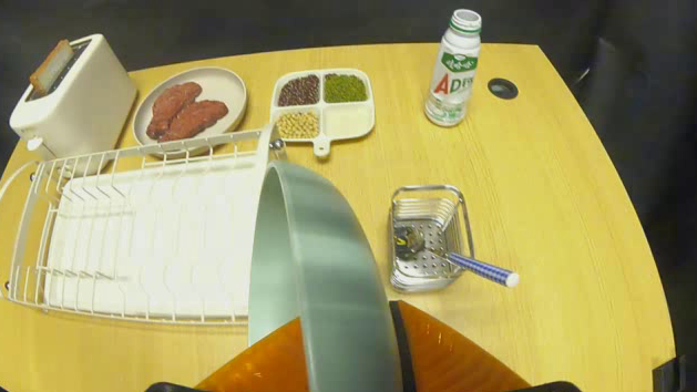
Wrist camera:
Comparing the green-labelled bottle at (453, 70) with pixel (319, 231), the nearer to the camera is pixel (319, 231).
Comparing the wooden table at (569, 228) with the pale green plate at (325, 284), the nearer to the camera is the pale green plate.
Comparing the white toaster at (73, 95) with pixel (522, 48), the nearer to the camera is the white toaster at (73, 95).
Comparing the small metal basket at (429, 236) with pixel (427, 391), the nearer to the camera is pixel (427, 391).
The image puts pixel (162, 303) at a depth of 37.7 centimetres.
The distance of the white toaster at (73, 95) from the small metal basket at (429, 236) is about 53.4 centimetres.
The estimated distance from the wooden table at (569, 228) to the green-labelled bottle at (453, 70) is 28.2 centimetres.
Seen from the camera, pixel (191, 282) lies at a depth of 39.3 centimetres.
